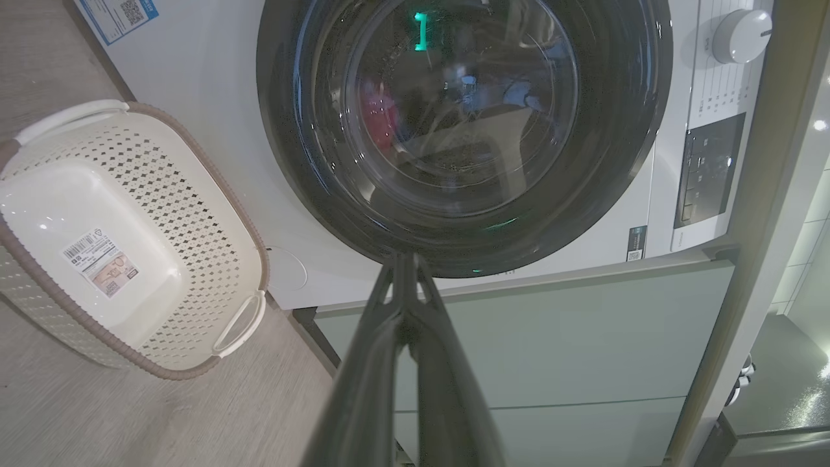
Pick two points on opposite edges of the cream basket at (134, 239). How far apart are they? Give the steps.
True span ≈ 28.9 cm
Endpoints: (134, 103), (134, 367)
Span in pixels = 367 - 103 = 264 px
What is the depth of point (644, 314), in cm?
56.2
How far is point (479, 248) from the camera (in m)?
0.489
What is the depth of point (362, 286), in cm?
60.3
